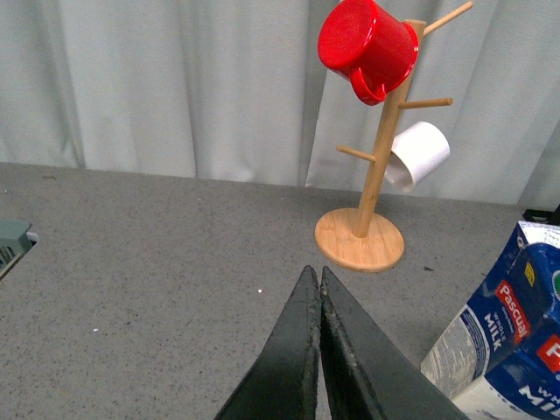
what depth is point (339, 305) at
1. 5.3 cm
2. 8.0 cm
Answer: 2
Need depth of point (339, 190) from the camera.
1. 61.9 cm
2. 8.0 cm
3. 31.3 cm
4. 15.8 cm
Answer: 1
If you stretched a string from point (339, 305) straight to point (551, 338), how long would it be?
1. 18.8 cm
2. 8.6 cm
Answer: 1
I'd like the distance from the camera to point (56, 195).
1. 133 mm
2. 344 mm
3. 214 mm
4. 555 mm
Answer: 4
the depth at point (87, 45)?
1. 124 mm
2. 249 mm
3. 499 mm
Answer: 3
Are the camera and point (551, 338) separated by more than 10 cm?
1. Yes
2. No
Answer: 1
